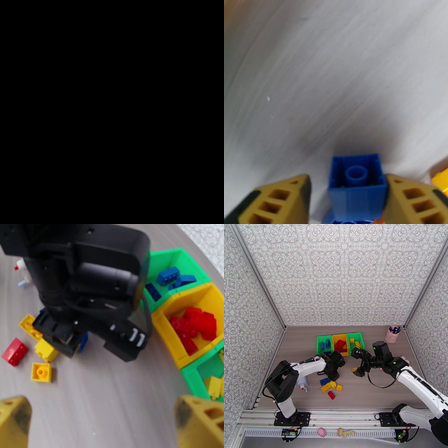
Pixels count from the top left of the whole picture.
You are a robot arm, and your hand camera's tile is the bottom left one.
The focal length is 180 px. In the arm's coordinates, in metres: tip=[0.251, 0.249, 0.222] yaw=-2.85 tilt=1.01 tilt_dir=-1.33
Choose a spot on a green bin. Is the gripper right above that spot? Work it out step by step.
Green bin: at (212, 364)
Where the gripper would land: (97, 413)
Error right in the image ≈ 0.252 m
Error up in the image ≈ 0.081 m
Image right, in the arm's axes = (cos(yaw), sin(yaw)) = (cos(-2.85), sin(-2.85)) = (-0.958, -0.287)
Image up, in the arm's axes = (-sin(yaw), cos(yaw)) = (0.287, -0.958)
Move = error right × image right + error up × image up = 0.252 × (-0.958, -0.287) + 0.081 × (0.287, -0.958) = (-0.218, -0.150) m
Target = tip + move = (0.251, 0.249) + (-0.218, -0.150) = (0.033, 0.099) m
Distance to move = √((-0.218)² + (-0.150)²) = 0.265 m
Lined up (within 0.02 m)? 0.265 ≥ 0.02, so no
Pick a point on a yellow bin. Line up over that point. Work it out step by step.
Yellow bin: at (174, 306)
Where the gripper would land: (97, 413)
Error right in the image ≈ 0.150 m
Error up in the image ≈ 0.194 m
Image right, in the arm's axes = (cos(yaw), sin(yaw)) = (cos(-2.85), sin(-2.85)) = (-0.958, -0.287)
Image up, in the arm's axes = (-sin(yaw), cos(yaw)) = (0.287, -0.958)
Move = error right × image right + error up × image up = 0.150 × (-0.958, -0.287) + 0.194 × (0.287, -0.958) = (-0.088, -0.229) m
Target = tip + move = (0.251, 0.249) + (-0.088, -0.229) = (0.163, 0.020) m
Distance to move = √((-0.088)² + (-0.229)²) = 0.245 m
Already lined up (within 0.02 m)? 0.245 ≥ 0.02, so no
